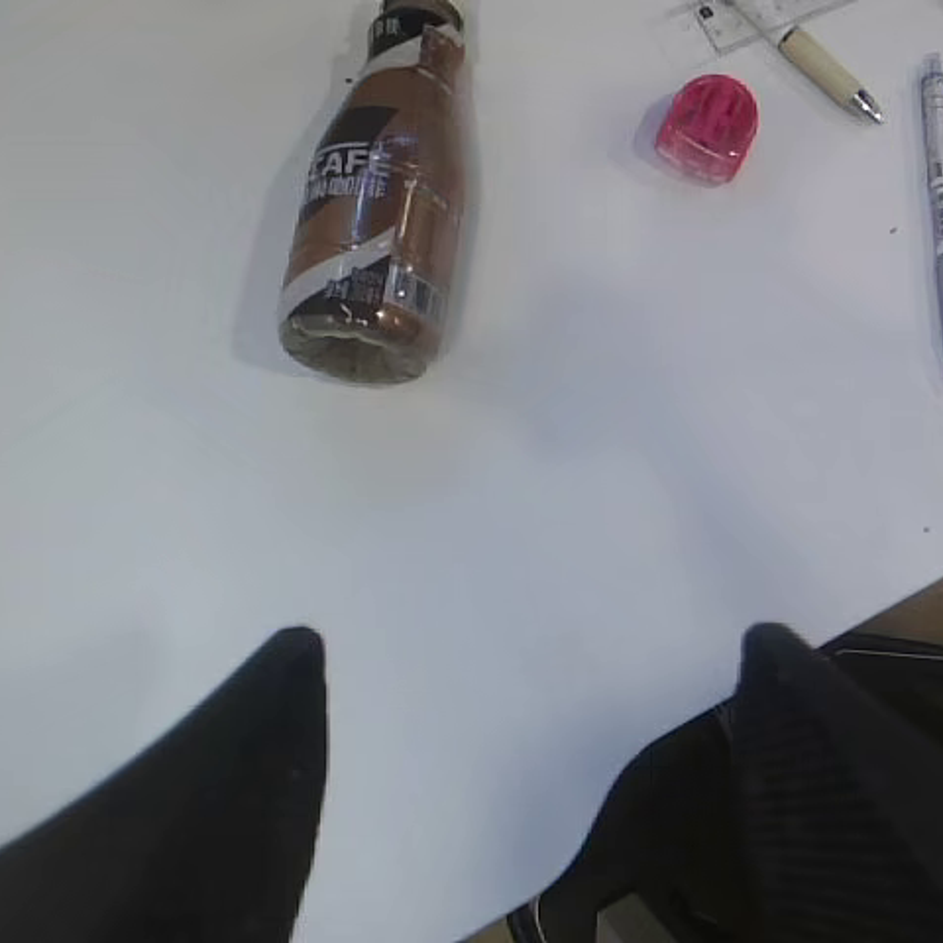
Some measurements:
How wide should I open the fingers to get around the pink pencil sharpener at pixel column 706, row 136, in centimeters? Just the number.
3.6

